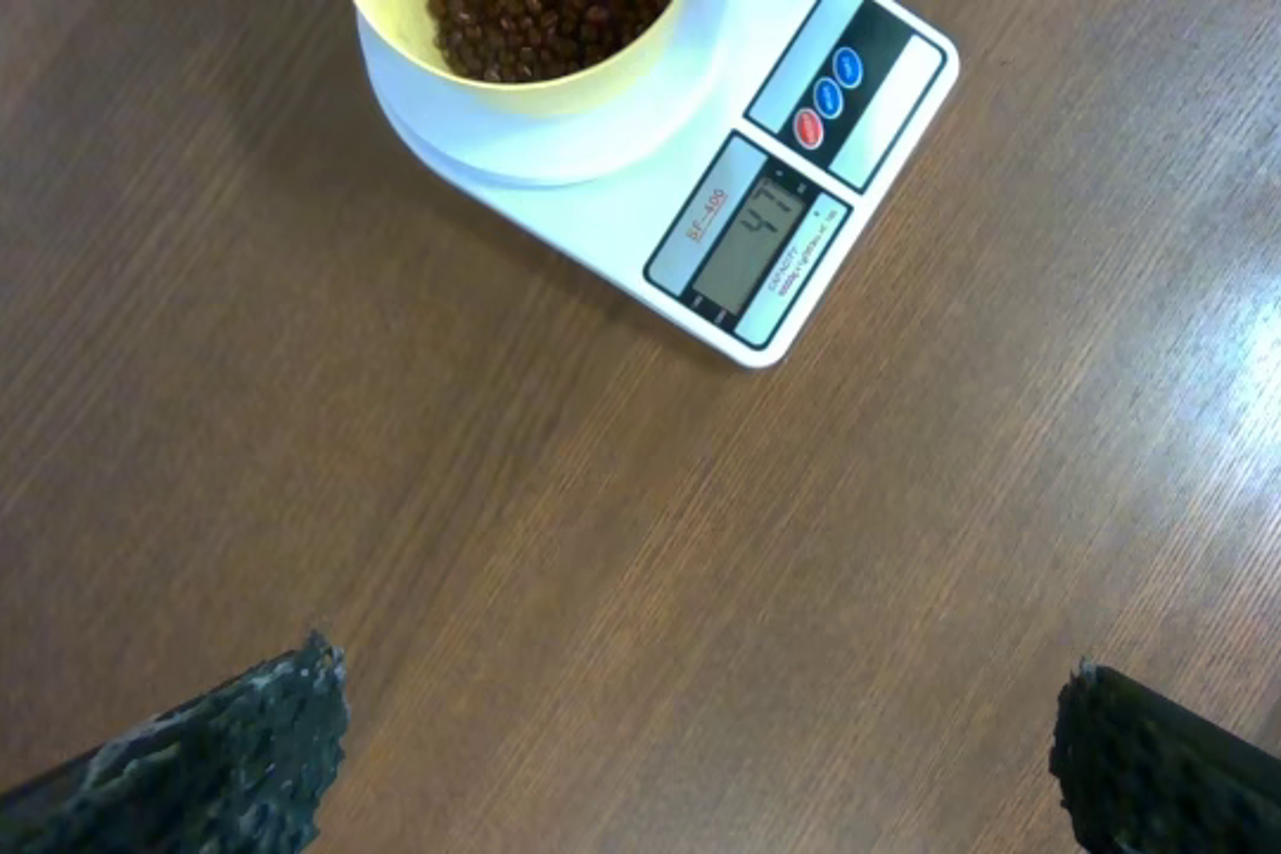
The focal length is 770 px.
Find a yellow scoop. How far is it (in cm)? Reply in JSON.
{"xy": [613, 72], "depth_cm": 24.4}
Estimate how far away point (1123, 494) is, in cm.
30.1
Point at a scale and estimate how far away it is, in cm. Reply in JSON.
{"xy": [703, 188], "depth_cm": 29.4}
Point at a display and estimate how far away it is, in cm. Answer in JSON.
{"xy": [772, 209], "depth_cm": 29.5}
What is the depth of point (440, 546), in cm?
30.8
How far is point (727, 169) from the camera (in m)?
0.29
